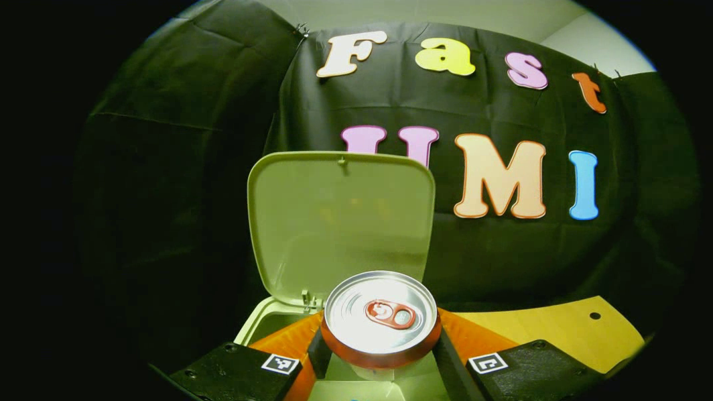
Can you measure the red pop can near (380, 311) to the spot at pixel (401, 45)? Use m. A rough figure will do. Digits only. 0.93
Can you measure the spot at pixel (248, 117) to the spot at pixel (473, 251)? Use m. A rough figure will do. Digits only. 0.92
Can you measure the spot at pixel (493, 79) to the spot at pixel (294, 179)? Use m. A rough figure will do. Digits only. 0.79
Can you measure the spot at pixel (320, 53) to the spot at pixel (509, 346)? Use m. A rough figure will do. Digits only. 1.07
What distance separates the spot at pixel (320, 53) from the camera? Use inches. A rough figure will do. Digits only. 28
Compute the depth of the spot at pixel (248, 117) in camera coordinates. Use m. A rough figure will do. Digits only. 0.63
